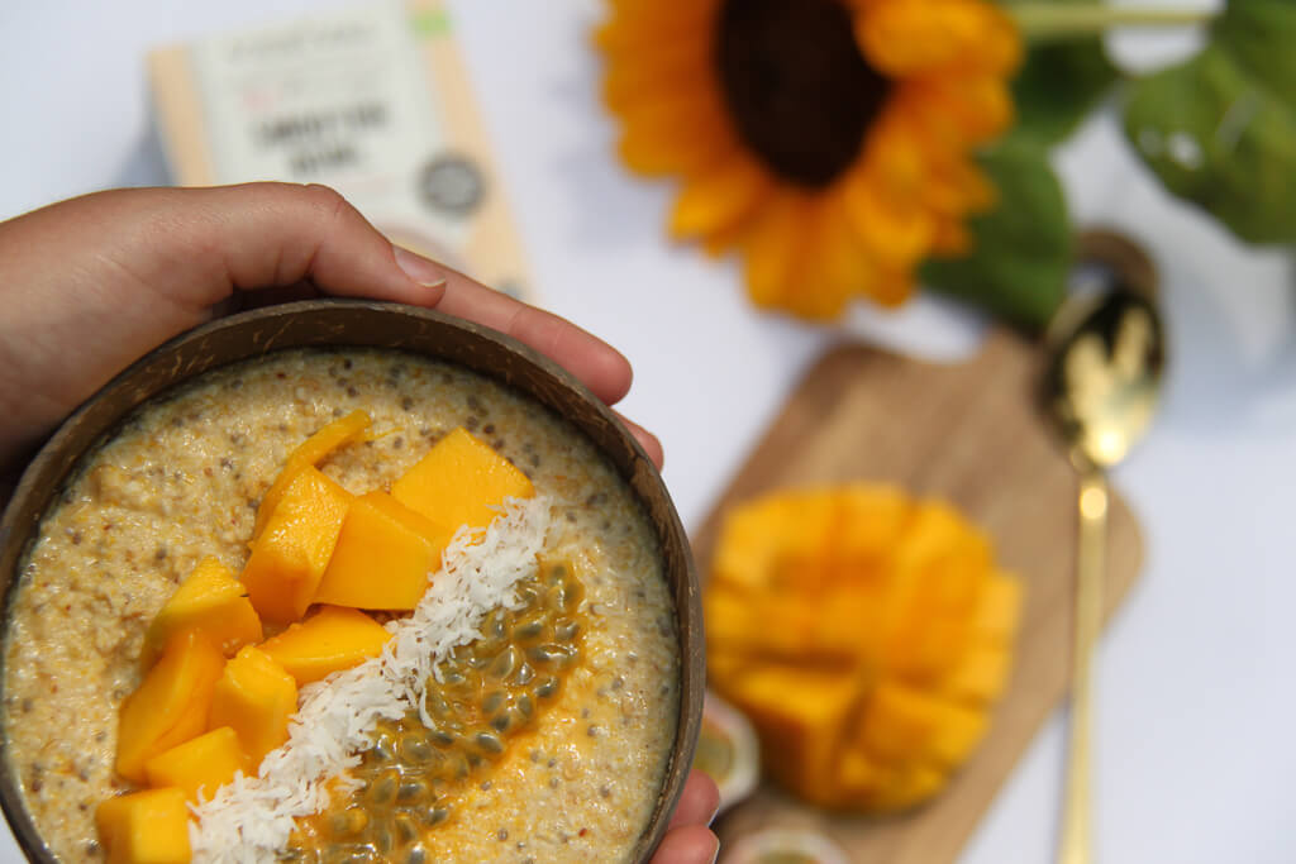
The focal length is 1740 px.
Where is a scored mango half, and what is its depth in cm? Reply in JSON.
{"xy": [861, 639], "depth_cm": 48.4}
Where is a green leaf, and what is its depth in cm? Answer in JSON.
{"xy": [1014, 240], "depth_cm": 52.1}
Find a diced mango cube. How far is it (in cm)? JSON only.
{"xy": [295, 547], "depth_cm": 35.0}
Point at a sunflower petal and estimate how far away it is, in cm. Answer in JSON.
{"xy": [676, 135], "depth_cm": 51.8}
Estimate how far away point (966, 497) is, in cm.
54.0
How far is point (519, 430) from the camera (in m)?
0.378
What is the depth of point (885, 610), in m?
0.487
